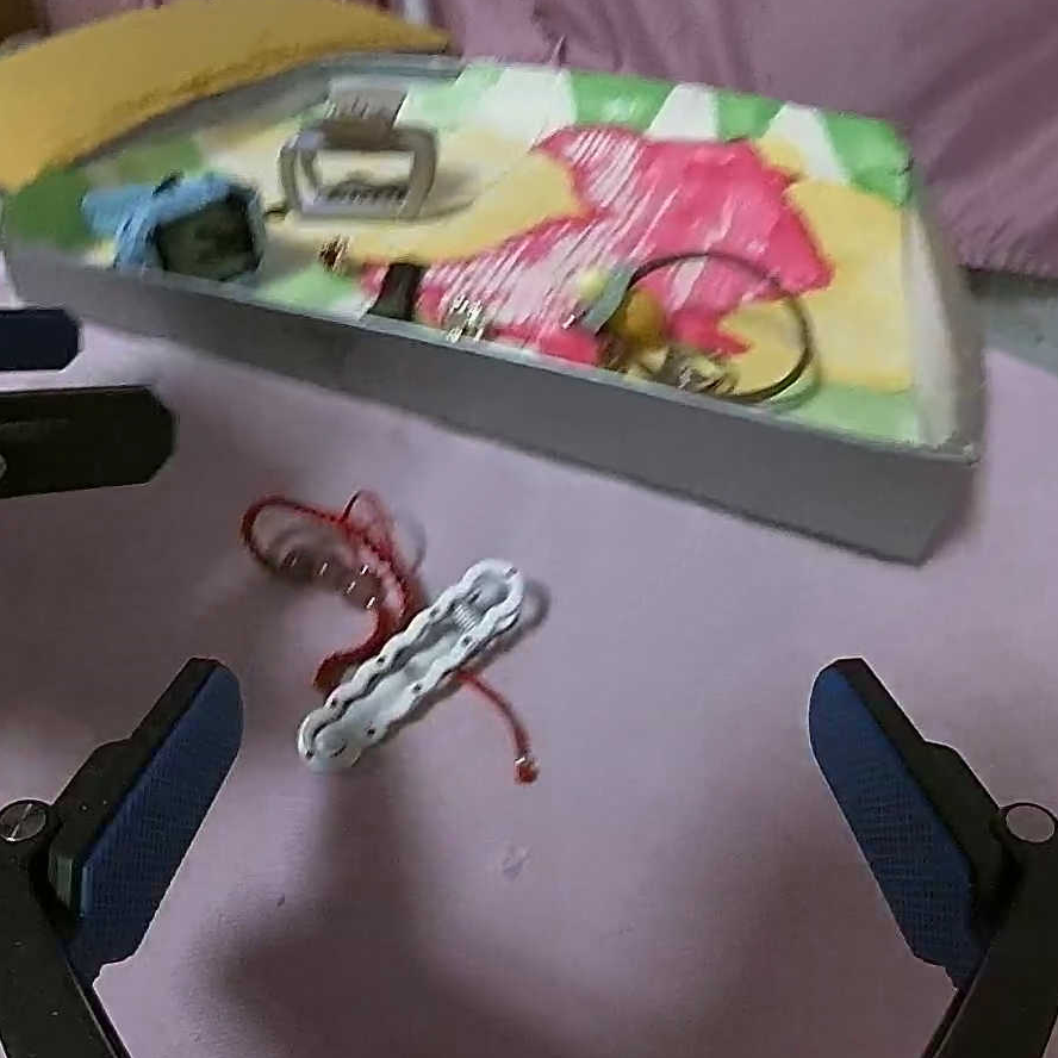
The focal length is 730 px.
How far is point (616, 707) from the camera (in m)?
0.14
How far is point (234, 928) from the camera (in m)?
0.10
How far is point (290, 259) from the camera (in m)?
0.26
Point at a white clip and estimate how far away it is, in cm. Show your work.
Position in the image: (477, 610)
Edge pixels: (388, 639), (438, 696)
Size in the image = √((438 − 388)² + (696 − 639)²) = 76 px
Physical size ≈ 1.5 cm
Distance = focal length × physical size ÷ size in the image = 730 × 1.5 ÷ 76 = 14.4 cm
